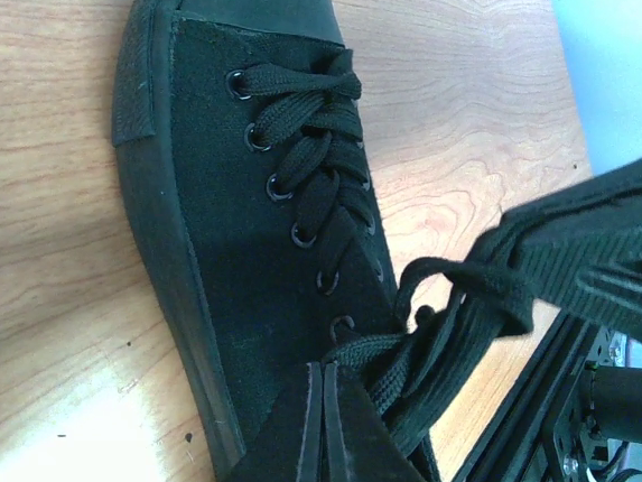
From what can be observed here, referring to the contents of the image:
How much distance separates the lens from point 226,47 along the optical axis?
12.9cm

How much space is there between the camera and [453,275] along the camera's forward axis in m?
0.110

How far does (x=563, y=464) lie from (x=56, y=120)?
1.320 feet

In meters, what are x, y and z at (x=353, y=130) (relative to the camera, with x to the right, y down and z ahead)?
(0.011, -0.036, 0.144)

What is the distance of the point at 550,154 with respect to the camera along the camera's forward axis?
447 millimetres

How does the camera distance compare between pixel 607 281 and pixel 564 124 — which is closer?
pixel 607 281

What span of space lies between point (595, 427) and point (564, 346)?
0.229 ft

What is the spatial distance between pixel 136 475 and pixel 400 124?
0.706 feet

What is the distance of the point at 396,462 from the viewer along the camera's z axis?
0.058 m

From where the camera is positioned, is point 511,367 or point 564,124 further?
point 564,124

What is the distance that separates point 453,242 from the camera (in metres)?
0.286

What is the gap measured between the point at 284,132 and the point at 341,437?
9.2 cm

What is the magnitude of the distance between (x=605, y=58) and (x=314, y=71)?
59.5 cm

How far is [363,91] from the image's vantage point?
0.782 feet

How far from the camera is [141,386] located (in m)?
0.138

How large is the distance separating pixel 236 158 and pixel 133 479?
102 millimetres

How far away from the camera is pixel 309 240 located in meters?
0.135

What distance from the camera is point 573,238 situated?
0.095m

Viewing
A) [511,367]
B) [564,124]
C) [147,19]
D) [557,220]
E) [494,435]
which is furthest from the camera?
[564,124]

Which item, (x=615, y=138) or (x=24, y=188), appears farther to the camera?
(x=615, y=138)

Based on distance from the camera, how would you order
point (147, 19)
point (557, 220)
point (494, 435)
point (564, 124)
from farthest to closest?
1. point (564, 124)
2. point (494, 435)
3. point (147, 19)
4. point (557, 220)

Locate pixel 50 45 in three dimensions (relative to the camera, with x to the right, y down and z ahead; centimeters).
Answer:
(-8.2, -5.9, 13.1)

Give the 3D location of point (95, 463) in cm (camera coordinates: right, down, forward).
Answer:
(-6.5, 6.4, 12.6)
